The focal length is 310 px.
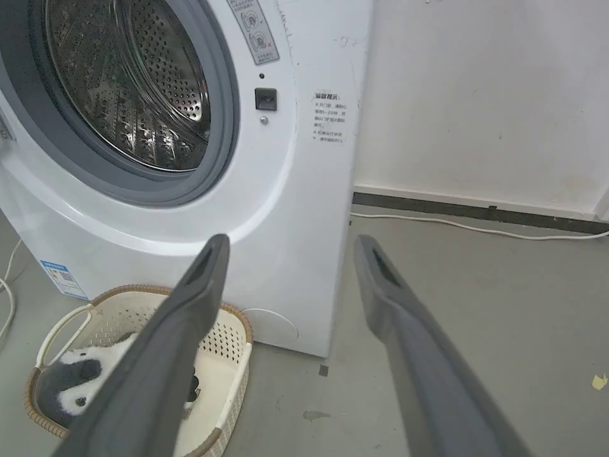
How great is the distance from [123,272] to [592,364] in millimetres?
890

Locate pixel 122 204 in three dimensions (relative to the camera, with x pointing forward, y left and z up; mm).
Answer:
(459, 280, 37)

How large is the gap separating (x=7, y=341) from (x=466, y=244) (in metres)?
1.103

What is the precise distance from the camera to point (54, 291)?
2.298 feet

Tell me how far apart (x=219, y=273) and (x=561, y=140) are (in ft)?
3.106

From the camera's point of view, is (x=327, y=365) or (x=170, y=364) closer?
(x=170, y=364)

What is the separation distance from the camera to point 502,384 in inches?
22.49

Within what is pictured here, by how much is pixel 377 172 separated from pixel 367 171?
2.7cm

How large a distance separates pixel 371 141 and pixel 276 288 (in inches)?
22.12

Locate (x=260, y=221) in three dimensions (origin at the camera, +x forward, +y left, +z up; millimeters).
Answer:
(392, 56, 10)

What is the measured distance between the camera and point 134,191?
0.439 metres

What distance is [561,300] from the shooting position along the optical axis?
710 mm

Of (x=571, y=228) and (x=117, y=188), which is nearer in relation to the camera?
(x=117, y=188)

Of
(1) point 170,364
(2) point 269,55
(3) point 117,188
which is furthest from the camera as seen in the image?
(3) point 117,188

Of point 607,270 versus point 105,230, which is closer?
point 105,230

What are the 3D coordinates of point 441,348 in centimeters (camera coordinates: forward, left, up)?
(7.2, -3.1, -2.7)

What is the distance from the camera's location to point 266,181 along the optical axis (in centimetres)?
37.2

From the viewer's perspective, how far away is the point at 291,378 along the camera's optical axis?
0.569 meters

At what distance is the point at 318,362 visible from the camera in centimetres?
59.3

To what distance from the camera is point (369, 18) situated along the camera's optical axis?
23.8 centimetres

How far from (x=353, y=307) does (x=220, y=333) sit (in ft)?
0.963

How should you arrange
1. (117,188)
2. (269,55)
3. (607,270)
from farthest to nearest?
(607,270), (117,188), (269,55)

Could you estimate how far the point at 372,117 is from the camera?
2.689 feet
